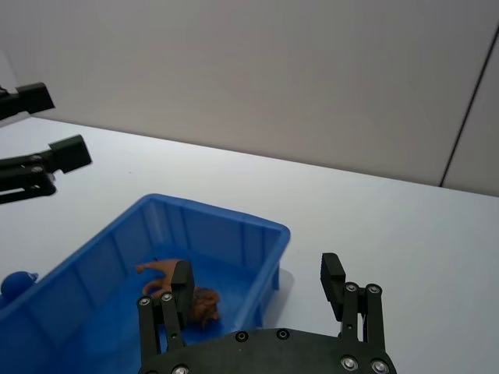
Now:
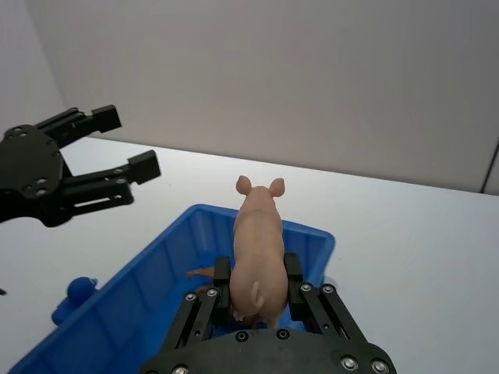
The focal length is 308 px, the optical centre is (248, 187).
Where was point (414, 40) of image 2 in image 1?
[380, 30]
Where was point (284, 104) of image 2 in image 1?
[251, 91]
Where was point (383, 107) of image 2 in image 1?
[349, 97]
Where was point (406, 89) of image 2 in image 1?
[372, 81]
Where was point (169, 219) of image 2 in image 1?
[126, 208]
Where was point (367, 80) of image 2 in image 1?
[334, 69]
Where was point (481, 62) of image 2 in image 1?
[443, 56]
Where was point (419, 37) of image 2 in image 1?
[386, 27]
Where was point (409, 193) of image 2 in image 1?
[372, 186]
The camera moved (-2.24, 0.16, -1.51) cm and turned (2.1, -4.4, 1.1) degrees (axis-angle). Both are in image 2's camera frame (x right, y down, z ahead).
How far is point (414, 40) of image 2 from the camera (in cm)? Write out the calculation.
Same point in image 1: (380, 30)
Lens distortion: small
Corrected for the turn = (380, 30) rotated by (-2.1, 4.4, -1.1) degrees = (403, 36)
Shift in x = 403 - 414 = -11 px
Pixels from centre = 403 - 248 = 155 px
Depth = (focal length * move right - pixels from centre * move ahead) / shift = (308 * (-2.24) - 155 * (-1.51)) / (-11) = (-689.92 - (-234.05)) / (-11) = -455.87 / (-11) = 41.4 cm
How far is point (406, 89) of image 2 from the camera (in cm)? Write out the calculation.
Same point in image 1: (372, 81)
Lens distortion: small
Corrected for the turn = (372, 81) rotated by (-2.1, 4.4, -1.1) degrees = (397, 87)
Shift in x = 397 - 406 = -9 px, too small to triangulate
Depth: about 45.8 cm
